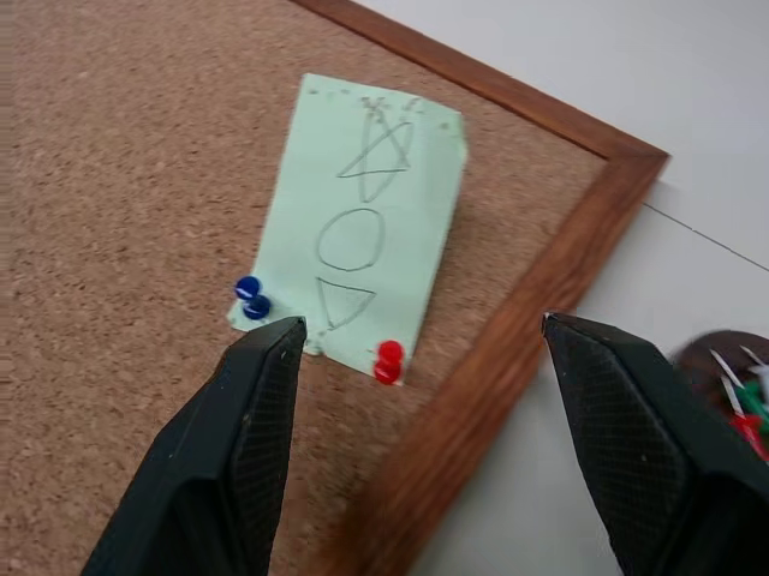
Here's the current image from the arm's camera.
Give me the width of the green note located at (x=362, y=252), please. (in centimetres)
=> Approx. 5.1 centimetres.
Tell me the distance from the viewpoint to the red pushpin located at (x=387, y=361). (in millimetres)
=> Approx. 112 millimetres.
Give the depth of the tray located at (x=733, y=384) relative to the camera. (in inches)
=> Approx. 5.0 inches.
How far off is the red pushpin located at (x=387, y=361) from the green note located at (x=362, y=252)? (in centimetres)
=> Approx. 3.6 centimetres.
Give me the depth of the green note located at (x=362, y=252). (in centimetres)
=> Approx. 13.4 centimetres.
